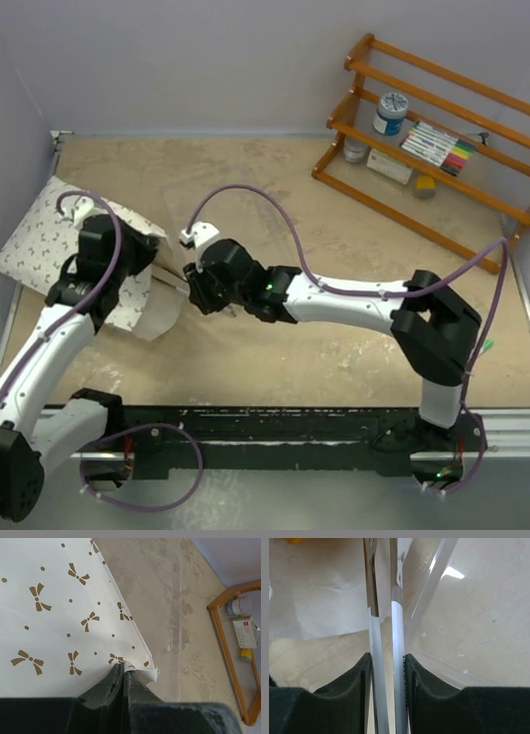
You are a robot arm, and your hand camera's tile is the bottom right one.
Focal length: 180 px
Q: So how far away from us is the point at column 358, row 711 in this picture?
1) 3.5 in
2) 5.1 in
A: 1
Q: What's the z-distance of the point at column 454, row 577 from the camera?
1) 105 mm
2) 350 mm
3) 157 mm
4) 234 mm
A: 4
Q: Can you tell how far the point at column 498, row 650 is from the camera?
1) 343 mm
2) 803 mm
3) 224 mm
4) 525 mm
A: 3
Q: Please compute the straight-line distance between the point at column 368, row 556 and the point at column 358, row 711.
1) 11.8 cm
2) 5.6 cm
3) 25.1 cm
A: 1
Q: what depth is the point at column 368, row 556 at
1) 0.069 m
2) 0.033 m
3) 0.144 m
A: 3
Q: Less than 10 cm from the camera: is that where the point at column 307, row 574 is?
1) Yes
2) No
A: 2
